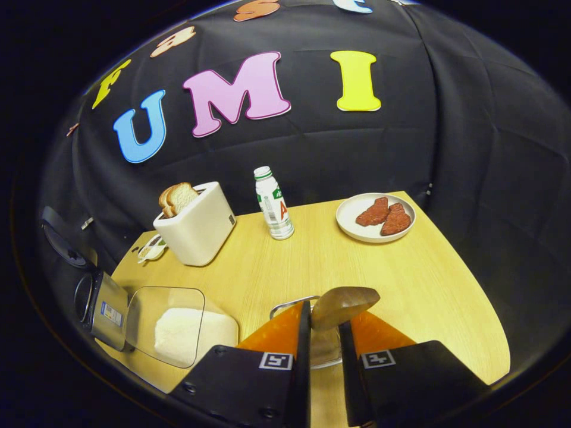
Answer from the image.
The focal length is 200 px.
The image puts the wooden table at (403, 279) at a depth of 290 mm.
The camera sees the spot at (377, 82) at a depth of 494 mm.
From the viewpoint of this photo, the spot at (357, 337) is 77 mm away.
